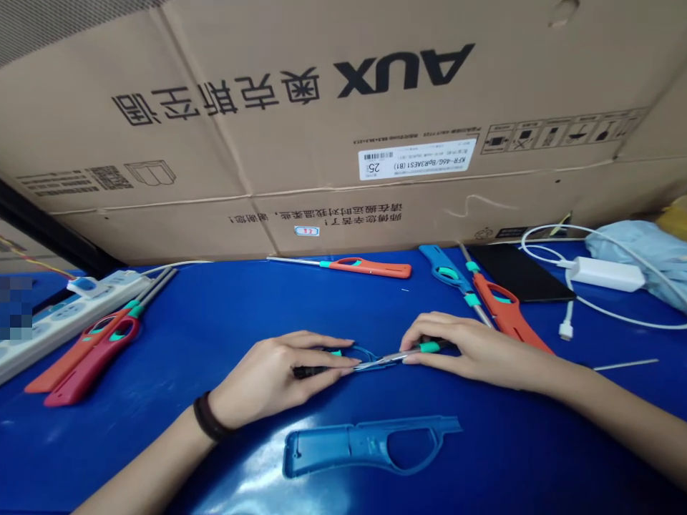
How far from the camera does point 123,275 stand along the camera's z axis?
408mm

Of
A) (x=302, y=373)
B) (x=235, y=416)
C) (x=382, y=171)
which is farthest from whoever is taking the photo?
(x=382, y=171)

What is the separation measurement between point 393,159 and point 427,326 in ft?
0.90

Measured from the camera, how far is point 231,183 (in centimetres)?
33.3

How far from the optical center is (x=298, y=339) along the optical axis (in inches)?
9.08

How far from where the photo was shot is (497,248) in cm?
46.7

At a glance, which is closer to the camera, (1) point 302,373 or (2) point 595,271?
(1) point 302,373

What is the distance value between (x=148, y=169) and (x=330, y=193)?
10.12 inches

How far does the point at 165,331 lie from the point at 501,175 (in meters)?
0.56

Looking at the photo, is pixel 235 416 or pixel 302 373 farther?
pixel 302 373

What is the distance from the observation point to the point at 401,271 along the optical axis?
37.5cm

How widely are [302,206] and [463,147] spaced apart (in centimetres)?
24.0

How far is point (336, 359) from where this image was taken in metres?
0.23

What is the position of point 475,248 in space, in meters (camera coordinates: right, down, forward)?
(0.265, -0.024, 0.470)

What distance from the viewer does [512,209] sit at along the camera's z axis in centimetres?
37.7

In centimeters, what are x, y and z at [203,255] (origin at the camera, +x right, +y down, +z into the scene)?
(-28.9, -0.5, 46.4)

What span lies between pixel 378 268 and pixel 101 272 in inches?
22.83

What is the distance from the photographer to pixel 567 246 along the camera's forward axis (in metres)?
0.45

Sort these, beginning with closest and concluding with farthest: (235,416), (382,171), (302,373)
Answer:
(235,416) < (302,373) < (382,171)

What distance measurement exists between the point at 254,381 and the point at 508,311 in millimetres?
302

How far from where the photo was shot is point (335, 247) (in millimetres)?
456

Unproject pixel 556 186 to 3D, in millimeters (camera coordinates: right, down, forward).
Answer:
(312, -138, 350)

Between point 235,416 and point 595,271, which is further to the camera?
point 595,271
